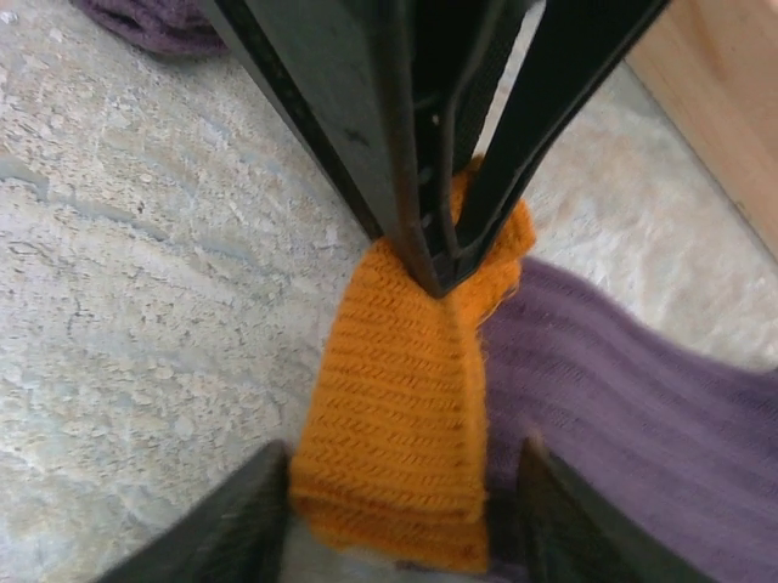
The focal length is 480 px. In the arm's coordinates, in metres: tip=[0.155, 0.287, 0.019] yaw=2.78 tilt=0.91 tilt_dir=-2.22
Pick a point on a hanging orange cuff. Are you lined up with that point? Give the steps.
Hanging orange cuff: pixel (389, 389)
Spot straight below the gripper: (403, 465)
Gap right in the picture ≈ -0.007 m
Gap up in the picture ≈ 0.013 m
Picture right, in the arm's axes = (cos(yaw), sin(yaw)) = (cos(2.78), sin(2.78)) = (-0.935, 0.354)
Picture up, in the arm's axes = (-sin(yaw), cos(yaw)) = (-0.354, -0.935)
Move = gap right × picture right + gap up × picture up = -0.007 × (-0.935, 0.354) + 0.013 × (-0.354, -0.935) = (0.002, -0.015) m
Target = tip + move = (0.155, 0.287) + (0.002, -0.015) = (0.157, 0.272) m
Distance to move = √(0.002² + (-0.015)²) = 0.015 m
Lined up (within 0.02 m)? 0.015 < 0.02, so yes
